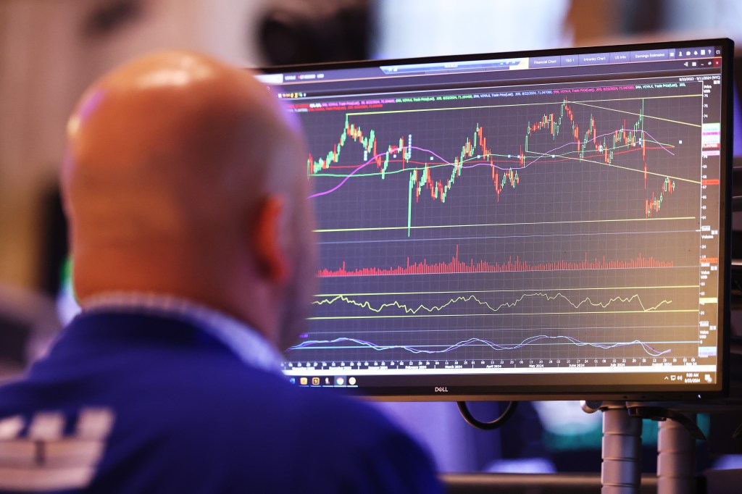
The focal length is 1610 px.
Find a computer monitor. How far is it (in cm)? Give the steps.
Position in the image: (519, 221)
Endpoints: (319, 232), (727, 214)
Size in the image = √((727 − 319)² + (232 − 214)²) = 408 px
Real size ≈ 38.0 cm
Distance = focal length × real size / size in the image = 1610 × 38.0 / 408 = 150.0 cm
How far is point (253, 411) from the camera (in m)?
1.00
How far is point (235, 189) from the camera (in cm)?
106.1
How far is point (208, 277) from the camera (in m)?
1.06
